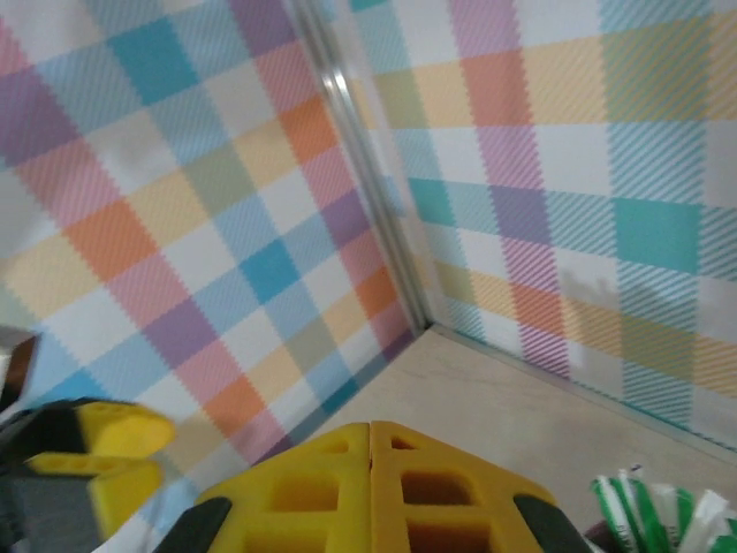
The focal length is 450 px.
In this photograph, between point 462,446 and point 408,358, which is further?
point 408,358

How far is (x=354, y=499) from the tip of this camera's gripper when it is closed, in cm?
3.1

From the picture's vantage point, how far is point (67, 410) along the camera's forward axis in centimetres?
30.1

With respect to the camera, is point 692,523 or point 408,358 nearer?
point 692,523

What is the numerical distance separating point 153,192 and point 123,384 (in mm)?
287

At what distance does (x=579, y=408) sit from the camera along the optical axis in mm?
694

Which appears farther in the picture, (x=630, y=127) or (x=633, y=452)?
(x=633, y=452)

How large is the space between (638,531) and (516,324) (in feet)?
1.349

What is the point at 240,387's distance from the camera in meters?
0.791

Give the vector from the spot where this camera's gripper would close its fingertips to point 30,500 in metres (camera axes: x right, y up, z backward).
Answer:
(-0.167, -0.075, -0.130)

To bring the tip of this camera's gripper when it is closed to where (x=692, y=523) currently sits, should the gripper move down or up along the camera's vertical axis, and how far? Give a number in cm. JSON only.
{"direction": "down", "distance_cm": 16.3}

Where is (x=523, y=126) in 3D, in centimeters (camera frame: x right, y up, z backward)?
(19.5, 18.5, -54.9)

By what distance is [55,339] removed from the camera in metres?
0.601

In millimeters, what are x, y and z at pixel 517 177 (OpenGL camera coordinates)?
(206, 133, -601)

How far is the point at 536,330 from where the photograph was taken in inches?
29.73

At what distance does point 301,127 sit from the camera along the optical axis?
0.741 m

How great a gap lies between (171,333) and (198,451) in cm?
22.6

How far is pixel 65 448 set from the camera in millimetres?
301

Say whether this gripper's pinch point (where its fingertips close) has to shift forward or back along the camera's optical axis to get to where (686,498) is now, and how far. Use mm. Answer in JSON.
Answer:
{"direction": "forward", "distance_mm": 277}

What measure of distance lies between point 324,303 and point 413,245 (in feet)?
0.684

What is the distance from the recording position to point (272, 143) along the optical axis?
0.719 metres

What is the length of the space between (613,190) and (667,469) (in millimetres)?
371

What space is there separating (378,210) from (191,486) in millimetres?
597

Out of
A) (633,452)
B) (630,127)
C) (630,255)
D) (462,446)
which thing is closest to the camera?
(630,127)

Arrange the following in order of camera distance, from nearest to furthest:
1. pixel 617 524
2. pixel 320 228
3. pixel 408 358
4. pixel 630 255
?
pixel 617 524 < pixel 630 255 < pixel 320 228 < pixel 408 358

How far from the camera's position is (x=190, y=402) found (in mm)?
740

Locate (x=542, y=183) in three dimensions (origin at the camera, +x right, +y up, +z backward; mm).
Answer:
(229, 120, -575)
